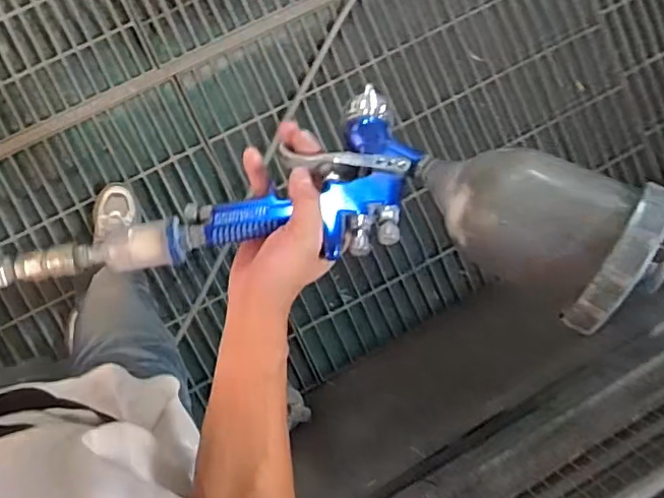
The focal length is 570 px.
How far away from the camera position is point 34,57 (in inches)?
47.18

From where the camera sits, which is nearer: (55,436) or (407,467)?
(55,436)

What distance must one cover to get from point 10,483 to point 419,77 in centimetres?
134.6

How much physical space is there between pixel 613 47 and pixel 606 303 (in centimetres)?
144.0

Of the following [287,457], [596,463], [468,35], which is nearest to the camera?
[287,457]

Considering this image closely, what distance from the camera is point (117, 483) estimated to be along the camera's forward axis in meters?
0.394

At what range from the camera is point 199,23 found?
4.283 feet

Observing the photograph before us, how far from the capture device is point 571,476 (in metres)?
0.906

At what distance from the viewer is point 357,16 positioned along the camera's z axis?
140.9 cm

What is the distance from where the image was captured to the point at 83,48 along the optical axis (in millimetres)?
1232

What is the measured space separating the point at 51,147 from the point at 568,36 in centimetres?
132.8

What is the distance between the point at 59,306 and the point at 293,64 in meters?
0.820

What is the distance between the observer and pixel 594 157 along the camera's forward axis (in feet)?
5.425

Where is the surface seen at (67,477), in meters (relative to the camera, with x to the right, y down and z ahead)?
(-0.181, 0.155, 0.372)

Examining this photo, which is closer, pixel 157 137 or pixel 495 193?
pixel 495 193

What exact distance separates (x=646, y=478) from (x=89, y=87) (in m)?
1.247

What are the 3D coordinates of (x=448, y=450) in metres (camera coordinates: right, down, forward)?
(0.187, 0.345, 1.080)

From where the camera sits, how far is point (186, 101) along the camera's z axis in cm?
130.9

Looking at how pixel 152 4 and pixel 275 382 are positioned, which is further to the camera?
pixel 152 4

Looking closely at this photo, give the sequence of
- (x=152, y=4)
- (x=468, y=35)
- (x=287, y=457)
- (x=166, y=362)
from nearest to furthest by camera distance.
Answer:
1. (x=287, y=457)
2. (x=166, y=362)
3. (x=152, y=4)
4. (x=468, y=35)

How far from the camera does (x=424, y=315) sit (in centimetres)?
156.9

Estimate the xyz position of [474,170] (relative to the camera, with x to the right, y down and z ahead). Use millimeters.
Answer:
(95, -57, 423)

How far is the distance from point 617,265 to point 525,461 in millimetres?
739
